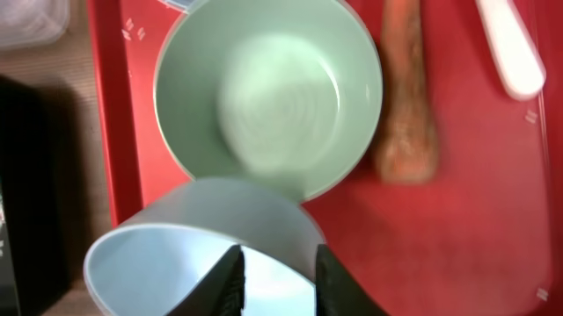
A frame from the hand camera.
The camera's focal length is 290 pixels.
[request] What distance along the pointing axis separates the jaws from the red tray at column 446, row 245?
[reply] 7.3 centimeters
[request] Looking at the gripper, is the red tray off to its left or its right?
[reply] right
